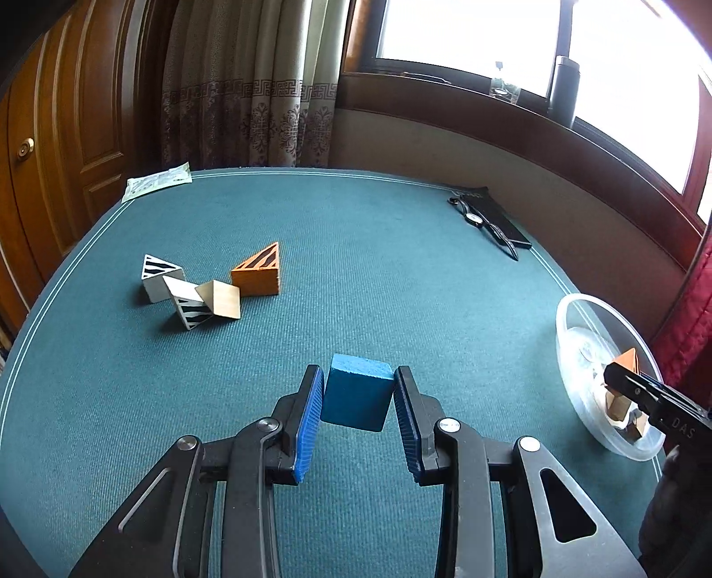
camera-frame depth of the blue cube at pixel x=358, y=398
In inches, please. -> 4.4 in
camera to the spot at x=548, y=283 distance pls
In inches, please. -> 12.8 in
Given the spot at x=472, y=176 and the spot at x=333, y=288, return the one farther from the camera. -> The spot at x=472, y=176
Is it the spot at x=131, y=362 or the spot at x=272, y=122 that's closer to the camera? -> The spot at x=131, y=362
